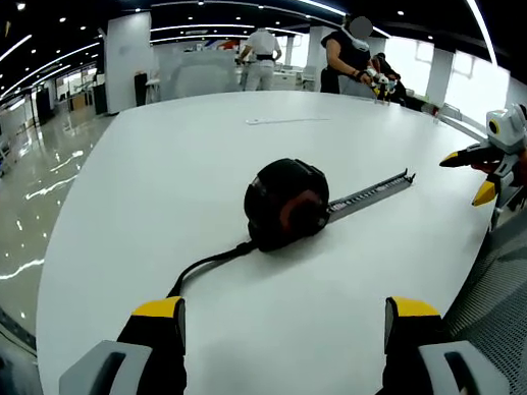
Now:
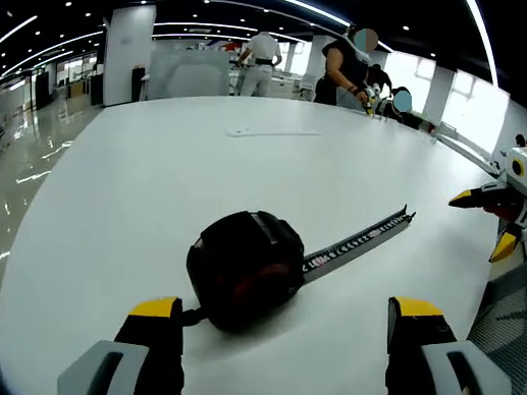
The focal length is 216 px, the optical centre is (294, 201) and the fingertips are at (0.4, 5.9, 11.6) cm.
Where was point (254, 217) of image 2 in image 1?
[293, 160]
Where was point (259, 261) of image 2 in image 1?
[301, 186]
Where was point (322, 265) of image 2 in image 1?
[341, 209]
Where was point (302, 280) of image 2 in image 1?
[328, 215]
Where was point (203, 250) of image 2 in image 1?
[259, 185]
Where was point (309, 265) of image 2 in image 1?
[331, 209]
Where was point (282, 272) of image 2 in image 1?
[315, 201]
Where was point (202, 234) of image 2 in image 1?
[258, 174]
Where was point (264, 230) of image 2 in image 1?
[302, 166]
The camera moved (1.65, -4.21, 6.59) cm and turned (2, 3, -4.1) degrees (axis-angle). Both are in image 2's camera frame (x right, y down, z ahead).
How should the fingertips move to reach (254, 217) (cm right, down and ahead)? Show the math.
In image 1: (293, 160)
Lens distortion: small
With the camera's turn undone = (293, 160) rotated by (-2, -3, 4.1) degrees = (284, 167)
Disparity in y = 167 - 217 = -50 px
Pixels from centre = 167 - 201 = -34 px
Depth = (focal length * move down - pixels from centre * move ahead) / disparity = (216 * (-4.21) - (-34) * 6.59) / (-50) = (-909.36 - (-224.06)) / (-50) = -685.3 / (-50) = 13.7 cm
Right of the camera = (x - centre x) * depth / focal length = (254 - 294) * 13.7 / 216 = -2.5 cm
Down from the camera = (y - centre y) * depth / focal length = (217 - 201) * 13.7 / 216 = 1.0 cm
Offset = (right, down, depth) - fingertips = (-2.5, 1.0, 13.7) - (0.4, 5.9, 11.6) = (-2.9, -4.9, 2.1) cm
Between the fingers? no
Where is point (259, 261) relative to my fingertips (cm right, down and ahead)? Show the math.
In image 1: (301, 186)
Lens distortion: small
With the camera's turn undone = (301, 186) rotated by (-2, -3, 4.1) degrees = (290, 194)
Disparity in y = 194 - 261 = -67 px
Pixels from centre = 194 - 201 = -7 px
Depth = (focal length * move down - pixels from centre * move ahead) / disparity = (216 * (-4.21) - (-7) * 6.59) / (-67) = (-909.36 - (-46.13)) / (-67) = -863.23 / (-67) = 12.9 cm
Right of the camera: about -2.2 cm
Down from the camera: about 3.7 cm
Offset = (right, down, depth) - fingertips = (-2.2, 3.7, 12.9) - (0.4, 5.9, 11.6) = (-2.6, -2.2, 1.3) cm
Between the fingers? no
